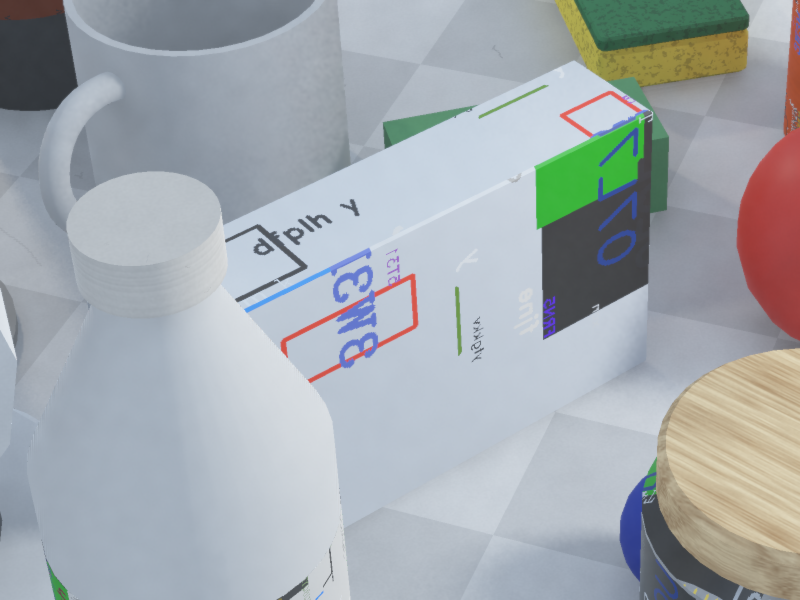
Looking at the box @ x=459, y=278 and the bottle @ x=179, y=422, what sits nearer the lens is the bottle.
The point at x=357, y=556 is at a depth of 0.626 m.
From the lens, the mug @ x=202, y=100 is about 0.693 m away.
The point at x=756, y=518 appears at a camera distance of 0.483 m.
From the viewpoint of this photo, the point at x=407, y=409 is 0.624 m away.
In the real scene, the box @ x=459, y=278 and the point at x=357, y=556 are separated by 0.087 m, point to point.
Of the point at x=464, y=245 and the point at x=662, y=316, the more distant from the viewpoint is the point at x=662, y=316.
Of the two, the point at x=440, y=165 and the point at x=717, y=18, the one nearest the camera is the point at x=440, y=165.
